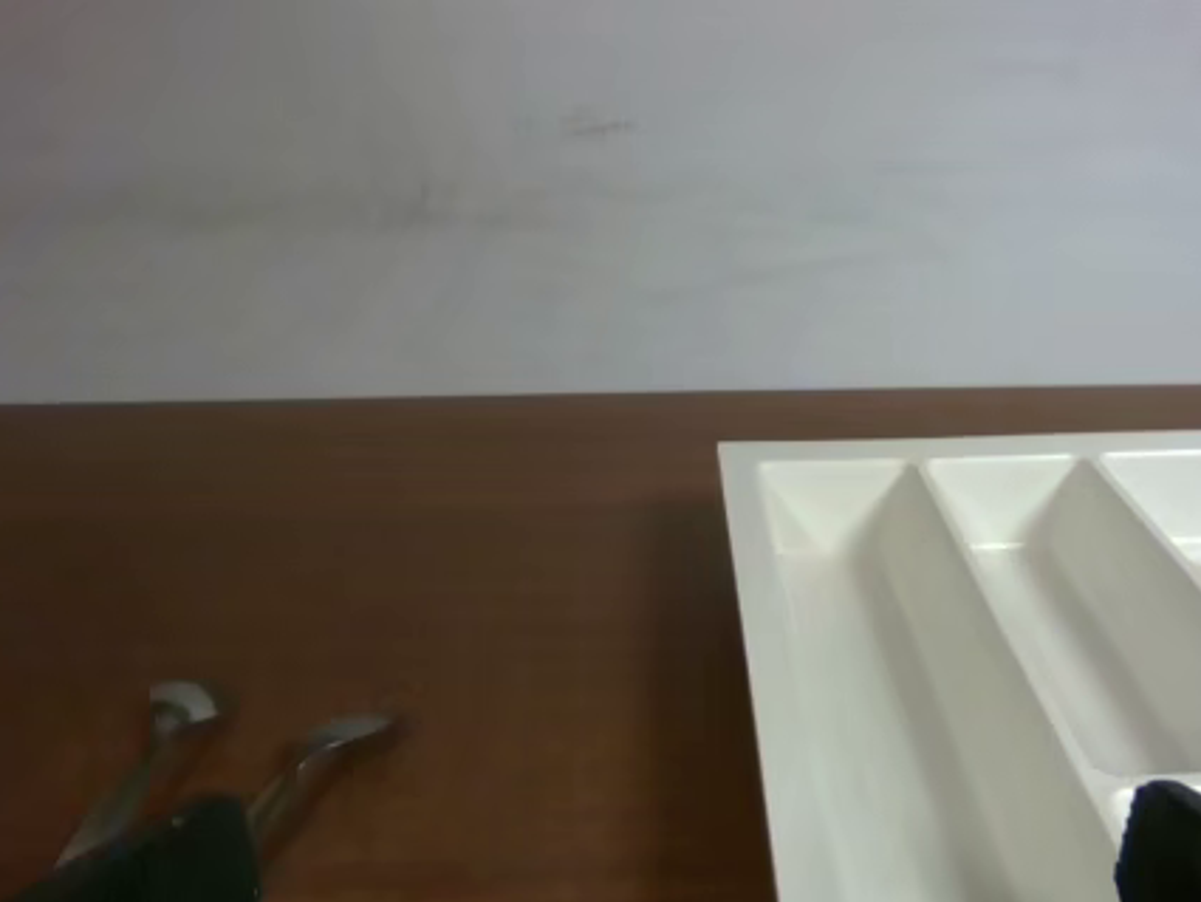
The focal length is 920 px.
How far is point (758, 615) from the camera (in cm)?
33.0
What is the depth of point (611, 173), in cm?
55.6
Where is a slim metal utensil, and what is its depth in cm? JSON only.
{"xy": [187, 705], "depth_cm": 35.3}
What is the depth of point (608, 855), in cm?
29.7
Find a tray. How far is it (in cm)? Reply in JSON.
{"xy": [984, 697], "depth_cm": 32.5}
